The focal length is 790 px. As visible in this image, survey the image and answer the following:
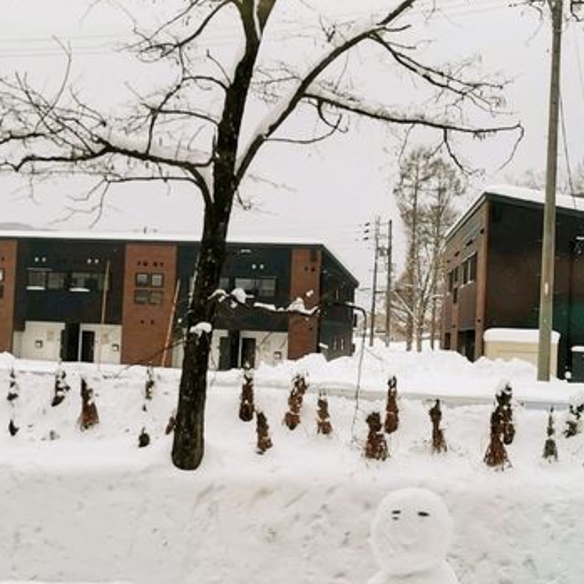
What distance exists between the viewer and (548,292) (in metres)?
15.2

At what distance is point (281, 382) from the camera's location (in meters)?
13.6

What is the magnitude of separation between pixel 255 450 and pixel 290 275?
74.0 feet

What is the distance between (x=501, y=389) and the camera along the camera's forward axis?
858cm

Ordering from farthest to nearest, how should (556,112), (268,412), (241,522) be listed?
(556,112) → (268,412) → (241,522)

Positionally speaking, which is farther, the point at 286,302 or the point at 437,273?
the point at 437,273

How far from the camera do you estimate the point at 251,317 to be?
2848cm

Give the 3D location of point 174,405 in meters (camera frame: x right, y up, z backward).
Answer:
(-1.48, -1.46, -10.22)

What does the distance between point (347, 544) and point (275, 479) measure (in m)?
1.01

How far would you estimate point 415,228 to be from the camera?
3811 centimetres

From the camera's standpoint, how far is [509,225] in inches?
864

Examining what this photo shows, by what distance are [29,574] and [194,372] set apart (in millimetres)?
2529

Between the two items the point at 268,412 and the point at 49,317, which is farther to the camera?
the point at 49,317

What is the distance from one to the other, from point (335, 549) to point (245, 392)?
8.46 feet

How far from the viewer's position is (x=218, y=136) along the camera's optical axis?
862 cm

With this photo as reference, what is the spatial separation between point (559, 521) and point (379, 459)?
1969 millimetres

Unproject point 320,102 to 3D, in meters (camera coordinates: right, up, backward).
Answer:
(0.33, 2.14, -8.99)

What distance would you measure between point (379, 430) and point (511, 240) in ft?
48.6

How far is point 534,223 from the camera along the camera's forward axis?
71.5ft

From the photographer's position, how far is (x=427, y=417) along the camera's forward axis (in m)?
9.17

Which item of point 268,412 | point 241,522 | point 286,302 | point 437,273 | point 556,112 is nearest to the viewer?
point 241,522

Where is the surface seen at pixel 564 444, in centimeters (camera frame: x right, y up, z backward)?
(301, -168, -841)
